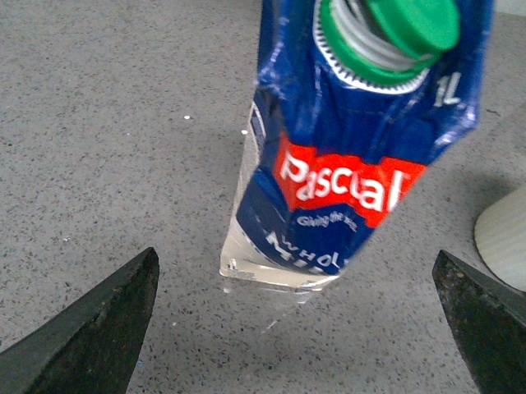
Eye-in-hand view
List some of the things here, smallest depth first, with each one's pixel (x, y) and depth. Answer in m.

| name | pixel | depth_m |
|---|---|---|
| blue milk pouch | [353, 101] | 0.075 |
| white cylindrical object | [500, 231] | 0.244 |

